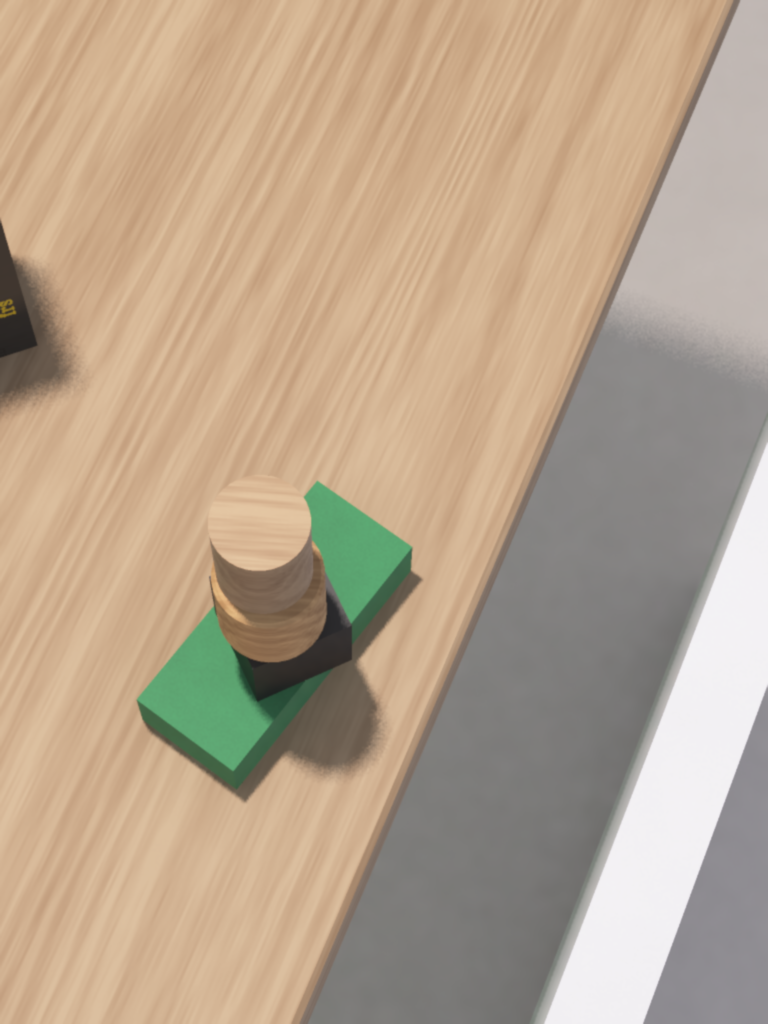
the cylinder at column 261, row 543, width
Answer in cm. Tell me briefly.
Roughly 2.5 cm.
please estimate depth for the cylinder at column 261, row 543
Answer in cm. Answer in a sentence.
That's 58.2 cm.
